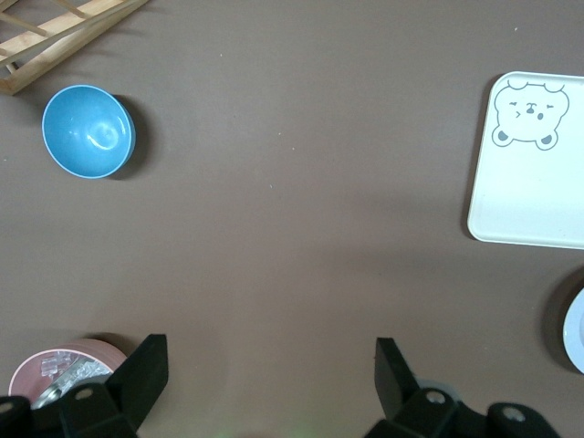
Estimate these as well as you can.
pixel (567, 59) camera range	0.537 metres
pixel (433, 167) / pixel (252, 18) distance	0.366 metres
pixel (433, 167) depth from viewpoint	0.572 metres
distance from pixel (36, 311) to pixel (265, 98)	0.555 metres
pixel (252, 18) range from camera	0.533 metres
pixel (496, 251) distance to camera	0.597 metres
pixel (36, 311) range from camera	0.631 metres
